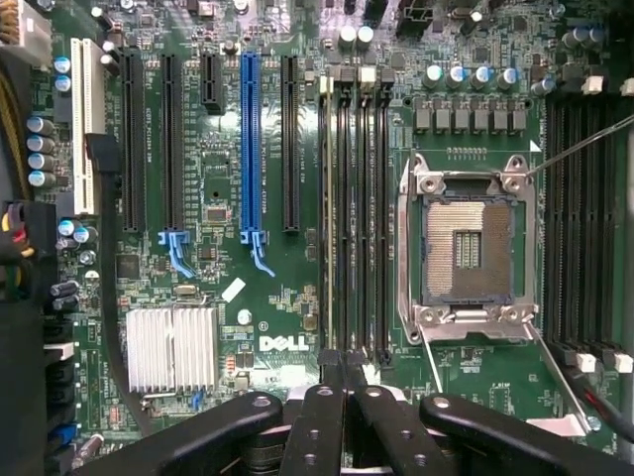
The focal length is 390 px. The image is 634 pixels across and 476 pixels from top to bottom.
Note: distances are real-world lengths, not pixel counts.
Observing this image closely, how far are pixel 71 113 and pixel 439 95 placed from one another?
192mm

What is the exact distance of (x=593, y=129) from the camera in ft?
0.69

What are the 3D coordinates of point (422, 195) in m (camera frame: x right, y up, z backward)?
(0.057, 0.025, -0.208)

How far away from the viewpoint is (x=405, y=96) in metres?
0.21

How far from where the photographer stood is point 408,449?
0.259 ft

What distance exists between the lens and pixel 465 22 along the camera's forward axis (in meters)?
0.21

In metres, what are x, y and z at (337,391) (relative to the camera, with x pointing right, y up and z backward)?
(0.006, -0.042, -0.111)

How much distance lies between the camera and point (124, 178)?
0.20 metres

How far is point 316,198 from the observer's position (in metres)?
0.21

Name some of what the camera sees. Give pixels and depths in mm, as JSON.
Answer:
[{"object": "CPU socket", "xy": [465, 247], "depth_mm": 211}, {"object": "silver heatsink", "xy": [170, 347], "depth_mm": 201}]

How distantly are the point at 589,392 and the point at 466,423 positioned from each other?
5.81 inches

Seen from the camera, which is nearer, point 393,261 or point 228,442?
point 228,442

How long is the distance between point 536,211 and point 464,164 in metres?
0.05

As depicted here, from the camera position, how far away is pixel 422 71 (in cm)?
20.8

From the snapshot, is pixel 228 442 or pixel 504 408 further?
pixel 504 408

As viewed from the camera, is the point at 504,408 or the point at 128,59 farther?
the point at 504,408

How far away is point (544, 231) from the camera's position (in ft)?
0.70

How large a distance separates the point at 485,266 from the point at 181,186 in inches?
6.61
